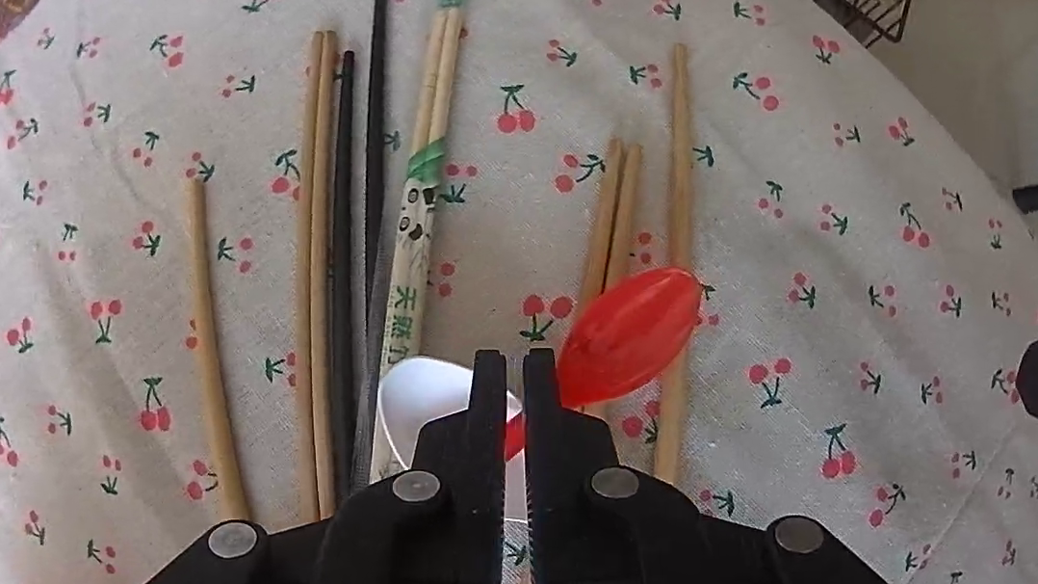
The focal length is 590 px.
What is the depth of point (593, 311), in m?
0.154
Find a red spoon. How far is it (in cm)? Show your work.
Pixel: (630, 333)
Edge pixels: (600, 294), (652, 379)
Size in pixels = √((652 − 600)² + (379 − 294)²) = 100 px
Real size ≈ 2.7 cm
Depth = focal length × real size / size in pixels = 590 × 2.7 / 100 = 15.9 cm
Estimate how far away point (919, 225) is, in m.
0.183
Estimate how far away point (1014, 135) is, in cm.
68.5
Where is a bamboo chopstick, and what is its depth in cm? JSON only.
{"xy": [213, 394], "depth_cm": 15.5}
